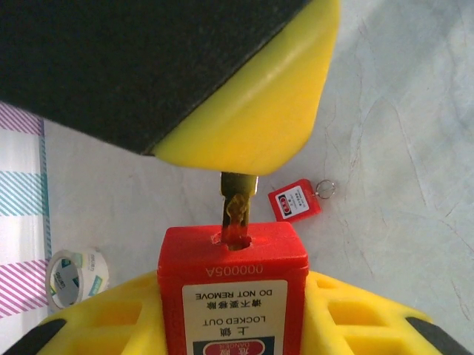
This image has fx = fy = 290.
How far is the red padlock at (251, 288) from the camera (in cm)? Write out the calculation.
True size ≈ 3.7 cm
Edge pixels: (160, 288), (304, 288)
Apparent size = 304 - 160 = 144 px
Distance from the camera = focal length × true size / apparent size = 290 × 3.7 / 144 = 7.5 cm
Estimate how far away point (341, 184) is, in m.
0.305
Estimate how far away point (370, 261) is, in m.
0.284
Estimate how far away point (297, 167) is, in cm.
32.9
